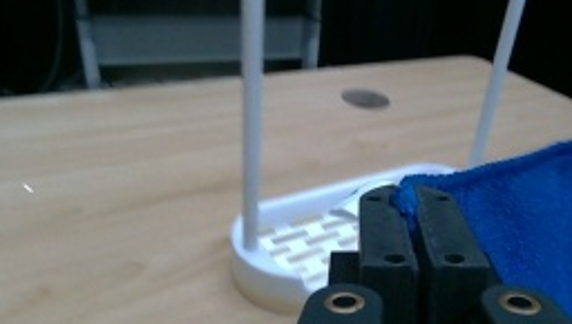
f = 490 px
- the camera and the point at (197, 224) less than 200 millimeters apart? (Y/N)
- N
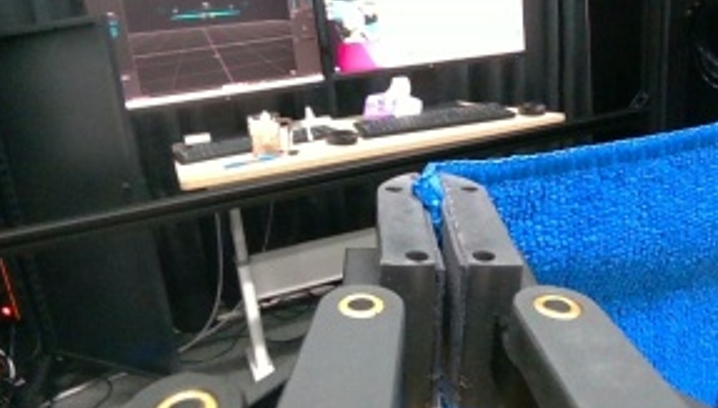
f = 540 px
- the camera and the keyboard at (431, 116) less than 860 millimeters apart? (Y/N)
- N
